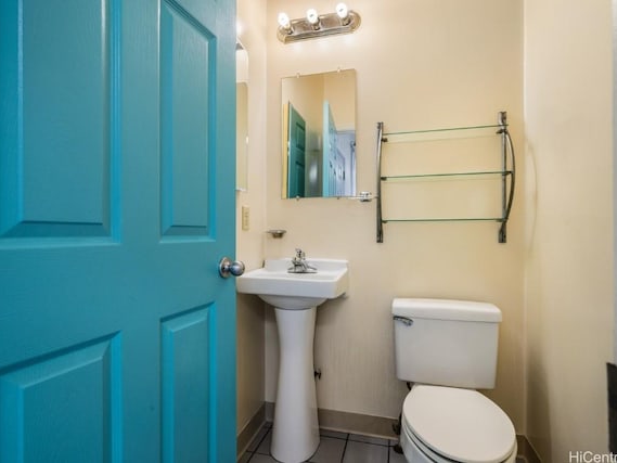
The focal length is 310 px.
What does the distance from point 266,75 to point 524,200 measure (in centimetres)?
153

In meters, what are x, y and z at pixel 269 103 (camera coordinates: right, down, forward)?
(-0.23, -0.75, 1.80)

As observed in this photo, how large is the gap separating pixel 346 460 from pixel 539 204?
146 cm

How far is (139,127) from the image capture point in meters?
0.67

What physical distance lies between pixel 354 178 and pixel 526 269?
0.95 meters

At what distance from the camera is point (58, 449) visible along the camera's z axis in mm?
527

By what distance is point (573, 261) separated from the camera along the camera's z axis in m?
1.06

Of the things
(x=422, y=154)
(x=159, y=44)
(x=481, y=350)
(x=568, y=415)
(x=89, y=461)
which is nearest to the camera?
(x=89, y=461)

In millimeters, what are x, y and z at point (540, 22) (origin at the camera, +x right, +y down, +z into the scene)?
(1002, -903, 1309)

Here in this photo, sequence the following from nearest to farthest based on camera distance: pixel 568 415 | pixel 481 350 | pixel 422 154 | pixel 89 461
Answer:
pixel 89 461 < pixel 568 415 < pixel 481 350 < pixel 422 154

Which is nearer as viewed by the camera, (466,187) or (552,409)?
(552,409)

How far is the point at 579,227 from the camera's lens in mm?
1026

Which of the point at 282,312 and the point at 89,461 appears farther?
the point at 282,312

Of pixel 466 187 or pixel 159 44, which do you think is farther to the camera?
pixel 466 187

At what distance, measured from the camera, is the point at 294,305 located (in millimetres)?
1392

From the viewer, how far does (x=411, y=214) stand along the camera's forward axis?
1.59 m

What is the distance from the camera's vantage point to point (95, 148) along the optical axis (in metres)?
0.59

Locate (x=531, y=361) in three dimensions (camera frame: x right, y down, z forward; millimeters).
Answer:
(1029, 599, 1398)

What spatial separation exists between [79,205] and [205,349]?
0.51 meters

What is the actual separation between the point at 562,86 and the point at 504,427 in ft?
4.05

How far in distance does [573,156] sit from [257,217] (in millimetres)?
1388

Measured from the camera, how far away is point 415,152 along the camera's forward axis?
1.59 m

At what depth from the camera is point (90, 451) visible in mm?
577
